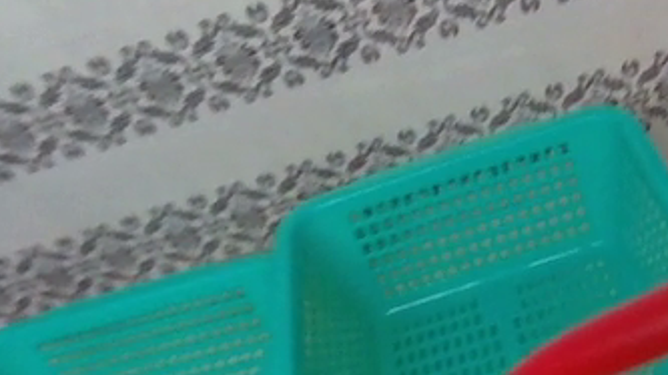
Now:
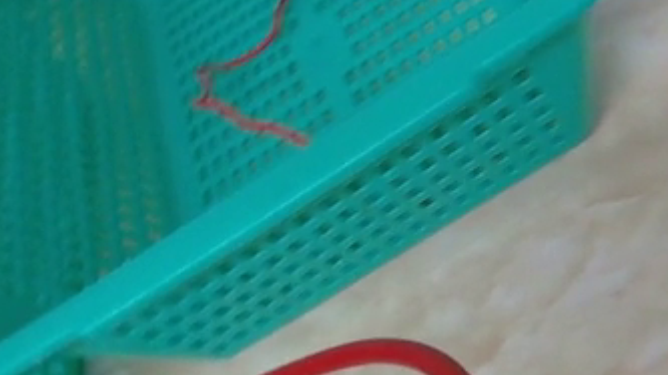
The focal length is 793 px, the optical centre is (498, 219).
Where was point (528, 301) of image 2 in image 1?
out of view
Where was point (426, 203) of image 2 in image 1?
out of view
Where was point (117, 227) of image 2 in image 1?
out of view
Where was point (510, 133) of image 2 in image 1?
out of view
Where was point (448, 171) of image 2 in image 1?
out of view
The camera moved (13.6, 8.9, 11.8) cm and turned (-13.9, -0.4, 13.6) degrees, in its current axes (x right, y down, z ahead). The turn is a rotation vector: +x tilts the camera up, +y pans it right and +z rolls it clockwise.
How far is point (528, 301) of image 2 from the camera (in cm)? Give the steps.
In image 1: out of view, so can't triangulate
Depth ≈ 29.7 cm
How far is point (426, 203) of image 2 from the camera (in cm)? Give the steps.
In image 1: out of view, so can't triangulate
Depth ≈ 29.4 cm
